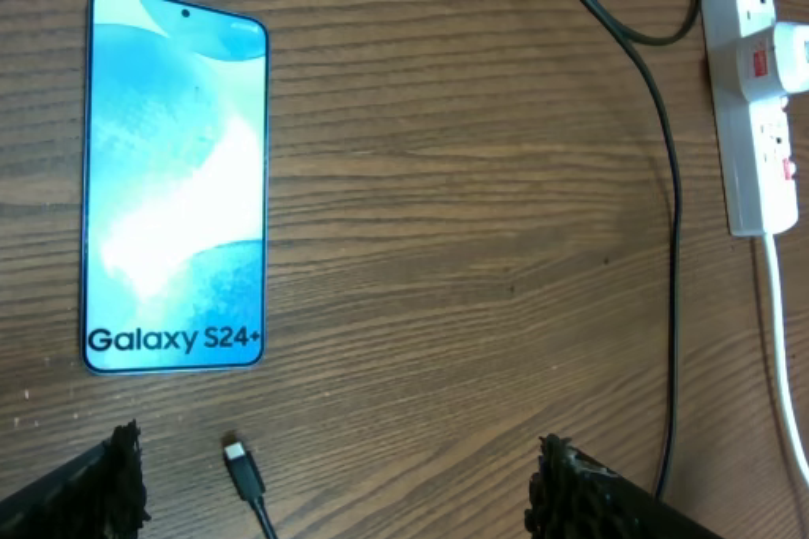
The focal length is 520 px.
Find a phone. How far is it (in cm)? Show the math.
Position in the image: (174, 247)
Edges: (85, 185), (266, 189)
Apparent size = √((266 − 85)² + (189 − 185)²) = 181 px
Actual size ≈ 7.5 cm
Depth = focal length × actual size / apparent size = 520 × 7.5 / 181 = 21.5 cm
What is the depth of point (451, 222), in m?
0.289
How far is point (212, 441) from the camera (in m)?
0.230
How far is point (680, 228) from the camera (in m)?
0.386
